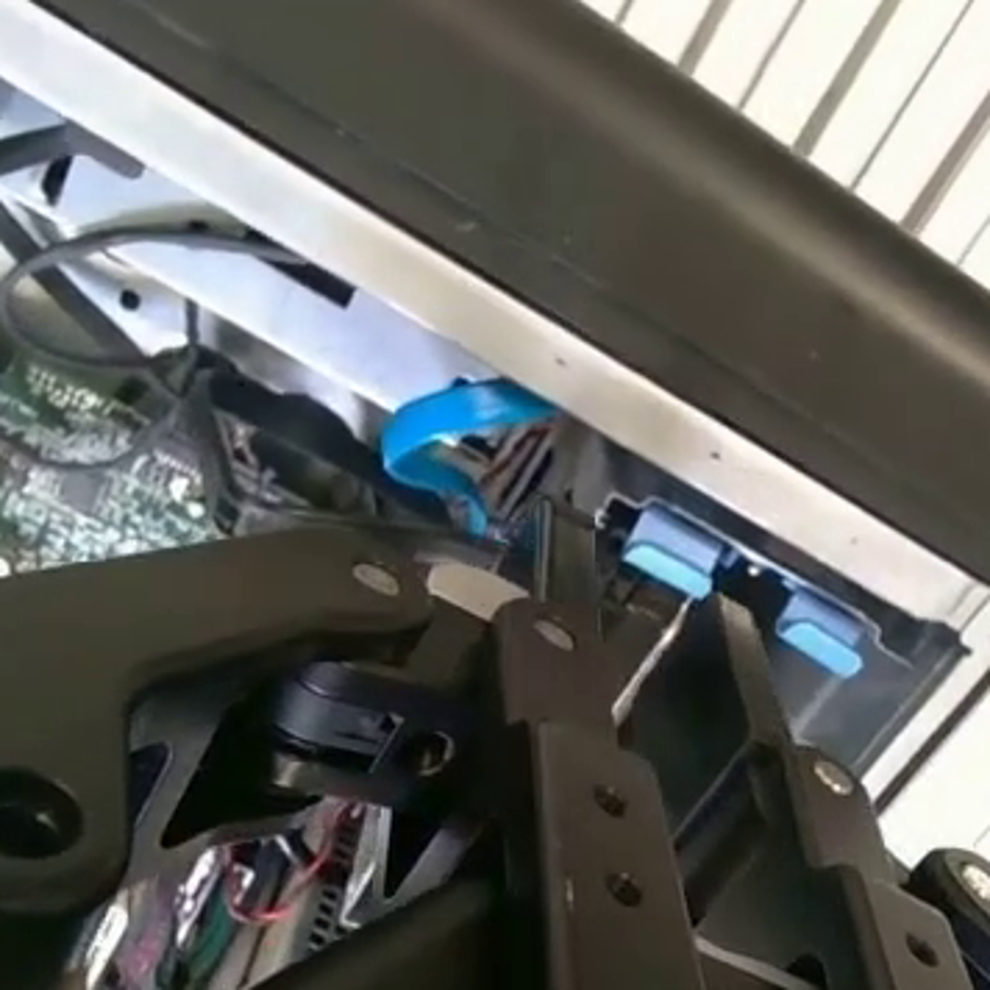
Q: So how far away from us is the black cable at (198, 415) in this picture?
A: 31.4 cm
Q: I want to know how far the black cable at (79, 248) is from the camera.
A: 22.1 cm
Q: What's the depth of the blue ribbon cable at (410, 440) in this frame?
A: 18.2 cm
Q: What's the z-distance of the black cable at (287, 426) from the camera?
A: 32.0 cm
